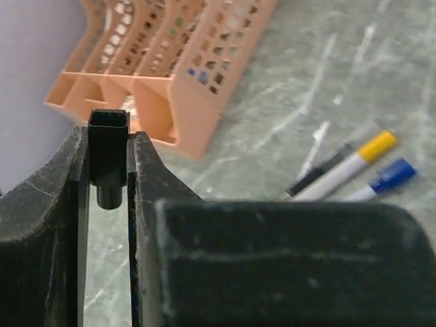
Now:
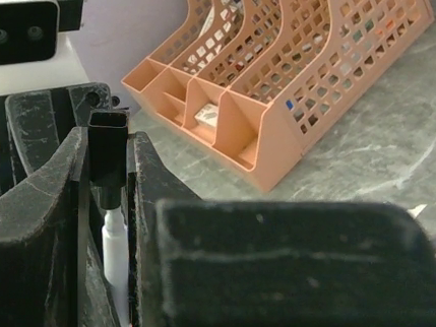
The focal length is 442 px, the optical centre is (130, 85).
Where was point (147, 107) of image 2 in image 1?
[75, 117]
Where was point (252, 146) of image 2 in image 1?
[173, 121]
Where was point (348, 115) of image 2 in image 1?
[249, 64]
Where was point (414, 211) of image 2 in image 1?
[320, 131]
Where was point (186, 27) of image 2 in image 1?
[91, 32]
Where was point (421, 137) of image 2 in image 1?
[311, 63]
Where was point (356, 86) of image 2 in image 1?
[249, 36]
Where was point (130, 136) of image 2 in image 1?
on the gripper
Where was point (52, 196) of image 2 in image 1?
on the gripper
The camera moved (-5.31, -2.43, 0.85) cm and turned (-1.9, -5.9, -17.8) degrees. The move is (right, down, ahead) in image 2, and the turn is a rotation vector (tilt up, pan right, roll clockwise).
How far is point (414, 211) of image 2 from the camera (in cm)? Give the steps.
Match in image 1: (320, 131)
Lens distortion: small
With the camera's turn undone = (320, 131) rotated by (1.9, 5.9, 17.8) degrees = (352, 184)
Parallax in x = 352 − 414 = -62 px
Pixels from centre = 352 − 130 = 222 px
Depth = (focal length × move right − pixels from centre × move ahead) / parallax = (442 × (-5.31) − 222 × 0.85) / (-62) = (-2347.02 − 188.7) / (-62) = -2535.72 / (-62) = 40.9 cm
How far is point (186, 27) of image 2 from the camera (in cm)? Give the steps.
Match in image 1: (91, 32)
Lens distortion: small
With the camera's turn undone = (91, 32) rotated by (1.9, 5.9, 17.8) degrees = (156, 15)
Parallax in x = 156 − 186 = -30 px
Pixels from centre = 156 − 130 = 26 px
Depth = (focal length × move right − pixels from centre × move ahead) / parallax = (442 × (-5.31) − 26 × 0.85) / (-30) = (-2347.02 − 22.1) / (-30) = -2369.12 / (-30) = 79.0 cm
